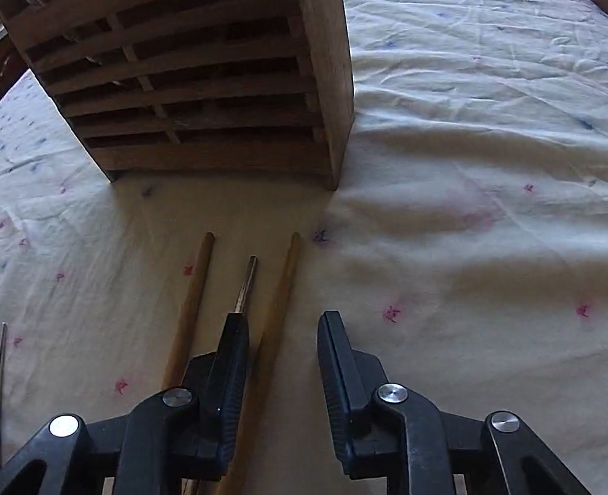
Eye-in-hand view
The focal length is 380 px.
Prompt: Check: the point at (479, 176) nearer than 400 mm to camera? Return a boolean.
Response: True

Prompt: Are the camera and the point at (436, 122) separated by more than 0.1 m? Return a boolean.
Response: True

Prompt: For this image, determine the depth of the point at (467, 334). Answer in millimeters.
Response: Roughly 119 mm.

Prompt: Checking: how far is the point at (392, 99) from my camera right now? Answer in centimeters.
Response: Roughly 19.6 cm.

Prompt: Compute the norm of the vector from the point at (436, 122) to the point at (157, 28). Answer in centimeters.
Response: Roughly 13.8 cm.

